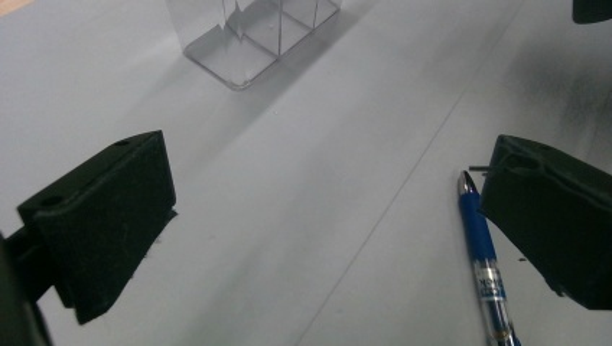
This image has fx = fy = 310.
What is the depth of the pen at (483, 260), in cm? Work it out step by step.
True span ≈ 1.2 cm
Endpoints: (473, 263), (495, 257)
Span in the image = √((495 − 473)² + (263 − 257)²) = 23 px
Depth = focal length × true span / span in the image = 310 × 1.2 / 23 = 16.2 cm
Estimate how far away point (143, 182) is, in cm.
7.6
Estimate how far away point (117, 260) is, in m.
0.067
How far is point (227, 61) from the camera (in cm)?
20.4
